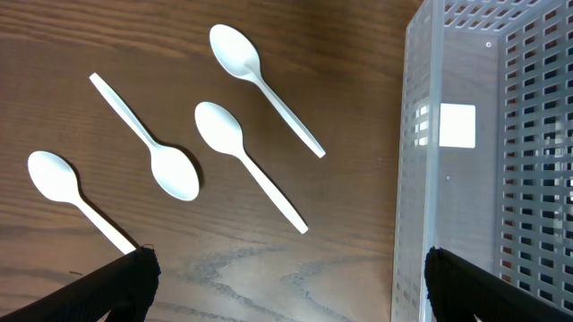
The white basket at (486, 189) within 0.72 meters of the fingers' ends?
yes
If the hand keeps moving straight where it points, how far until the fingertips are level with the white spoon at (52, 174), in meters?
0.182 meters
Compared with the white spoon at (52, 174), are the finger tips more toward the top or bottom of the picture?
bottom
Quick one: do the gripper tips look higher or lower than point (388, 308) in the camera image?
higher
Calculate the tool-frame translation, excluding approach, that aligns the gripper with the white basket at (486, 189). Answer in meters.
0.206 meters to the right, 0.086 meters down
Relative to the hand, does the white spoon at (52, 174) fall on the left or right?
left
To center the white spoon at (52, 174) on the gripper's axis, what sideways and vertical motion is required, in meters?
0.237 meters to the left, 0.067 meters down
